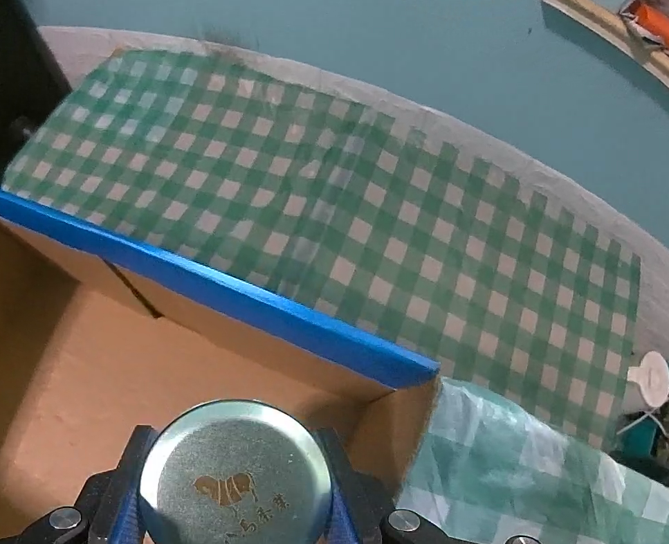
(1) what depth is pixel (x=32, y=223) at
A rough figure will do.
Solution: The camera is 13cm from pixel (x=32, y=223).
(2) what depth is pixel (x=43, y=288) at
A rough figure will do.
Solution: The camera is 22cm from pixel (x=43, y=288).
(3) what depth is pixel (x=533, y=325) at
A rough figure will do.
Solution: The camera is 63cm from pixel (x=533, y=325).
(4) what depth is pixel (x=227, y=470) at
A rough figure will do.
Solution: The camera is 8cm from pixel (x=227, y=470).
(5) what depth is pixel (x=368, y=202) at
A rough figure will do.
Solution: The camera is 65cm from pixel (x=368, y=202).
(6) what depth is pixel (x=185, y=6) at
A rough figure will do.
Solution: The camera is 65cm from pixel (x=185, y=6).
